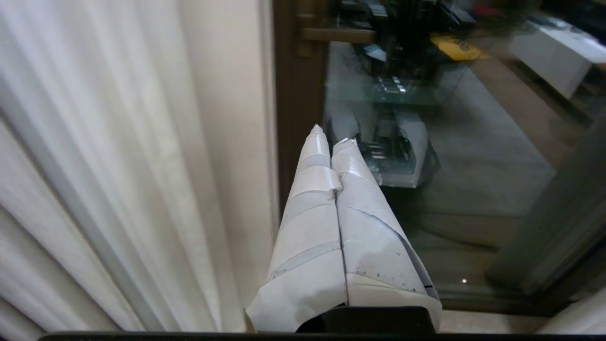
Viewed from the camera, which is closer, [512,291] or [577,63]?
[577,63]

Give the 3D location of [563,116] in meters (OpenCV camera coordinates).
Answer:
(0.542, -0.124, 0.635)

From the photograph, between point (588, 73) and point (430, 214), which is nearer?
point (588, 73)

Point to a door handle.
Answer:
(336, 34)

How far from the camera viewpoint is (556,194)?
2.479 ft

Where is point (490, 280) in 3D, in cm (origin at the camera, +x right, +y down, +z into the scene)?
(65.1, 36.8, 106.5)

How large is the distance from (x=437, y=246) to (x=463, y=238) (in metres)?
0.077

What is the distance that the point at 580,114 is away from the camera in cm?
62.8

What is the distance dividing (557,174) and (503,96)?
0.264 meters

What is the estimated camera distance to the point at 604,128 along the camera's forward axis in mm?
600

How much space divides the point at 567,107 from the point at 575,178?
20.0cm

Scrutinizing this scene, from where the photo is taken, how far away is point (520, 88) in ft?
1.976

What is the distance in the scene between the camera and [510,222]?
0.839 meters

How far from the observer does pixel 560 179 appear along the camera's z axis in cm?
71.5

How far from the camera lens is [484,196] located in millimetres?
789

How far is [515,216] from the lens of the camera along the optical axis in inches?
32.26

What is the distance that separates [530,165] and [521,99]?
7.45 inches
